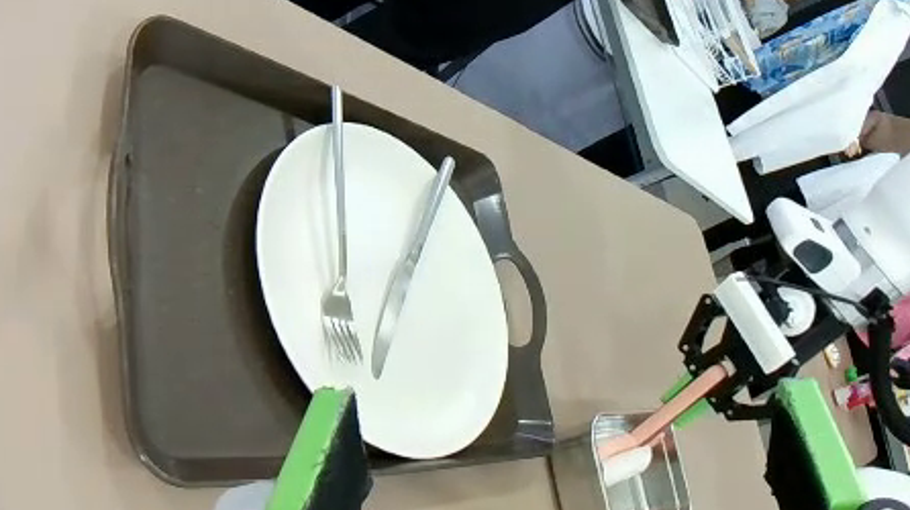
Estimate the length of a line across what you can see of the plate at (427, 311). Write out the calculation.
Actual span ≈ 25.0 cm
Opposite edges: (311, 133), (454, 454)
Span in pixels = √((454 - 311)² + (454 - 133)²) = 351 px
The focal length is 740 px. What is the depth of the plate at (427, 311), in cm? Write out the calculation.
Distance = focal length × actual span / span in pixels = 740 × 25.0 / 351 = 52.7 cm
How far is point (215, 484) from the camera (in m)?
0.345
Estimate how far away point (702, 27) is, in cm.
206.8
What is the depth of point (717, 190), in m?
1.630
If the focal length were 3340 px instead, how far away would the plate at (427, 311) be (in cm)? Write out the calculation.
Distance = focal length × actual span / span in pixels = 3340 × 25.0 / 351 = 237.9 cm
